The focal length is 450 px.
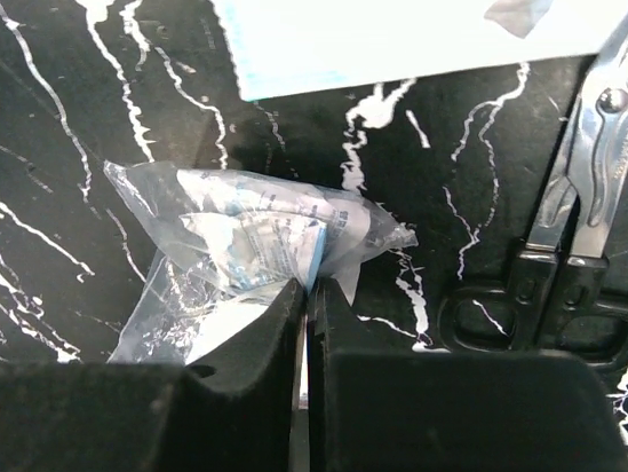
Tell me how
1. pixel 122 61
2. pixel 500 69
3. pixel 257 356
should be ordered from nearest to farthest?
pixel 257 356, pixel 500 69, pixel 122 61

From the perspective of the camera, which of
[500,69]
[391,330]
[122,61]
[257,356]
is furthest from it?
[391,330]

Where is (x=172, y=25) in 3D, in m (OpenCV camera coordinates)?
(-0.037, -0.055, 0.119)

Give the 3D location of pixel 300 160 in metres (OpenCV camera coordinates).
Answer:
(-0.004, -0.022, 0.132)

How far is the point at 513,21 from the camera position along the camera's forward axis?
0.097 metres

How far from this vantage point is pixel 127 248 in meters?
0.173

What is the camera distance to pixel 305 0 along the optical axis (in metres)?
0.106

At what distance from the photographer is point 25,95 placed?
144mm

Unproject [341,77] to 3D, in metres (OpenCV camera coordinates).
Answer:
(0.007, -0.040, 0.114)

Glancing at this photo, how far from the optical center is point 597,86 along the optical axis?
0.325 feet

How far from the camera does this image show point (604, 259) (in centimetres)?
12.0

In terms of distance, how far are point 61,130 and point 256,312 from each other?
0.284ft

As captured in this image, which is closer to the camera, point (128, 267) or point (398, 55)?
point (398, 55)

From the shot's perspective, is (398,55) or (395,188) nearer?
(398,55)

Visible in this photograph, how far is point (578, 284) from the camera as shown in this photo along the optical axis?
0.125 meters

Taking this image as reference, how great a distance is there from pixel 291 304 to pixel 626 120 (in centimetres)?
9.1

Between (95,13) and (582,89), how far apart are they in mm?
126

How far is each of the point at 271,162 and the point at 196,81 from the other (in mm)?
30

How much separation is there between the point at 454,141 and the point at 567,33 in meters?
0.034

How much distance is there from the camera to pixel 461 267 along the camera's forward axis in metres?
0.139

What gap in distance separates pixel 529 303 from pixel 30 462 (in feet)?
0.440

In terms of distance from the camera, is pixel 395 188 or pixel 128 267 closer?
pixel 395 188

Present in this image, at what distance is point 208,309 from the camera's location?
0.164 m
